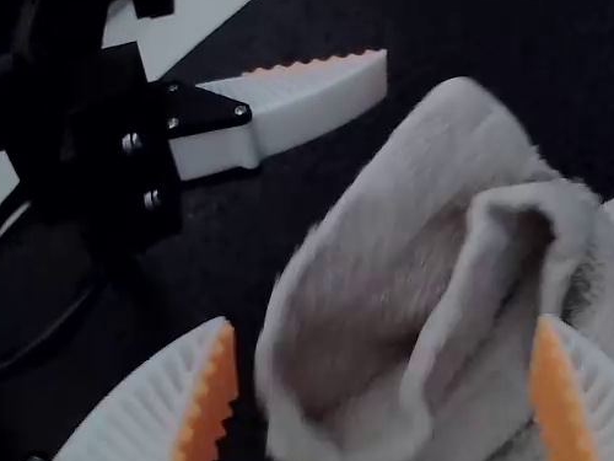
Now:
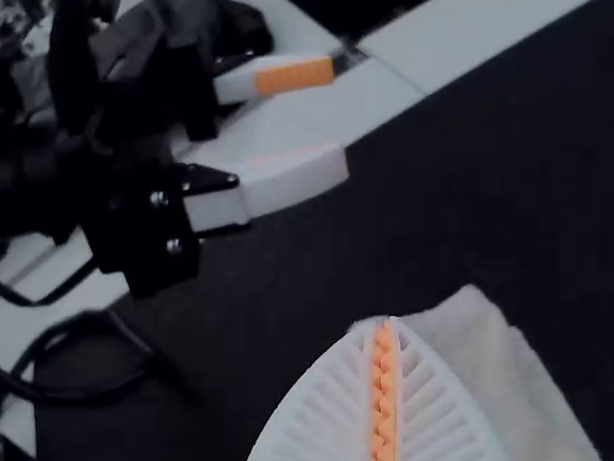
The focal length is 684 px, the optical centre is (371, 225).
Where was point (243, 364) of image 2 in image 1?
[207, 248]
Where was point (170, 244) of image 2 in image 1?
moved
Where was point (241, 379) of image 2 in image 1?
[204, 272]
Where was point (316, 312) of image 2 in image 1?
[307, 161]
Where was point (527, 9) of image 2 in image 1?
out of view
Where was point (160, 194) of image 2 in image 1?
moved
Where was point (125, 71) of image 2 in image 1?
moved
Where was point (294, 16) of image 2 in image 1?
out of view
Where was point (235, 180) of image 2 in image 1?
moved
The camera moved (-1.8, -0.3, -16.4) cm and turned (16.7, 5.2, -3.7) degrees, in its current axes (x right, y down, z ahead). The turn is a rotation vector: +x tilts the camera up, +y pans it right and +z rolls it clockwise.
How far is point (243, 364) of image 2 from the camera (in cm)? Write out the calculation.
Same point in image 1: (207, 248)
Lens distortion: small
Corrected for the turn = (207, 248) rotated by (-16.7, -5.2, 3.7) degrees = (121, 445)
Disparity in x = 121 - 243 = -122 px
Pixels from centre = 121 - 371 = -250 px
Depth = (focal length · move right - pixels from centre · move ahead) / disparity = (684 · (-1.8) - (-250) · (-16.4)) / (-122) = (-1231.2 - 4100) / (-122) = -5331.2 / (-122) = 43.7 cm
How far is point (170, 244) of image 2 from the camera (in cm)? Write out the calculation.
Same point in image 1: it moved, so can't triangulate
Depth by eye ≈ 23.5 cm
